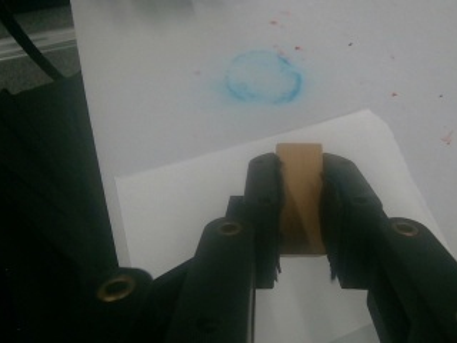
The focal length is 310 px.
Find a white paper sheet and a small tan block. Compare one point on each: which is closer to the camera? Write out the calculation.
White paper sheet: pixel (186, 193), depth ≈ 16.1 cm
Small tan block: pixel (300, 205), depth ≈ 10.0 cm
Compare the depths: 10.0 < 16.1
Closer to the camera: small tan block
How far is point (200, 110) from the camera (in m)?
0.184
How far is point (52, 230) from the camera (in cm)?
17.4
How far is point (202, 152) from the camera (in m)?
0.172
